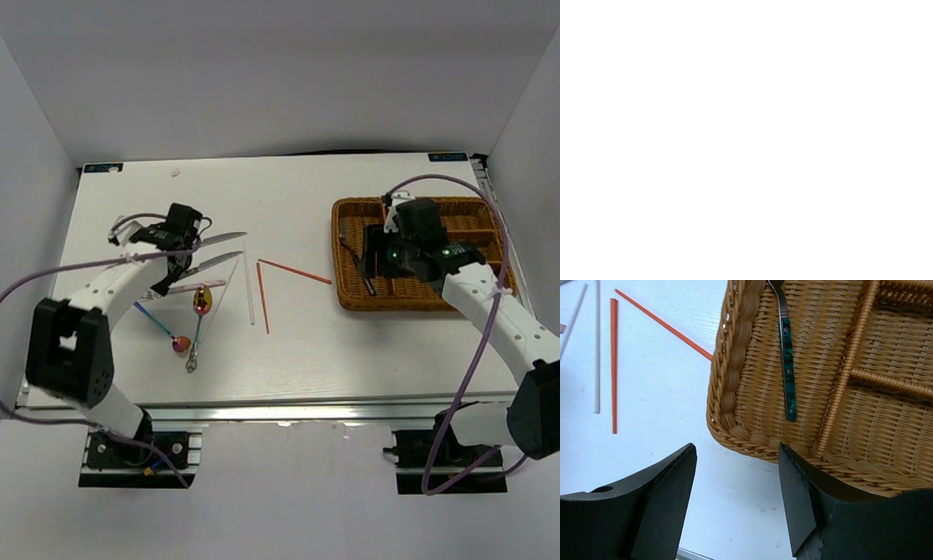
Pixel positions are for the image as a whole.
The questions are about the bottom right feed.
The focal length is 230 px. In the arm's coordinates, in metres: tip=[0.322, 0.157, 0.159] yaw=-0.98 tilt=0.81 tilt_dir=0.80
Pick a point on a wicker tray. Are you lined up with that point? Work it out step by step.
Wicker tray: at (735, 356)
Going straight down, the gripper lands at: (764, 425)
Offset right in the picture ≈ -0.030 m
Offset up in the picture ≈ 0.079 m
Picture right, in the arm's axes = (cos(yaw), sin(yaw)) = (cos(-0.98), sin(-0.98)) = (0.557, -0.830)
Picture up, in the arm's axes = (-sin(yaw), cos(yaw)) = (0.830, 0.557)
Move = offset right × picture right + offset up × picture up = -0.030 × (0.557, -0.830) + 0.079 × (0.830, 0.557) = (0.049, 0.069) m
Goal = tip + move = (0.322, 0.157) + (0.049, 0.069) = (0.371, 0.226) m
Distance to move = √(0.049² + 0.069²) = 0.085 m
Lined up (within 0.02 m)? 0.085 ≥ 0.02, so no
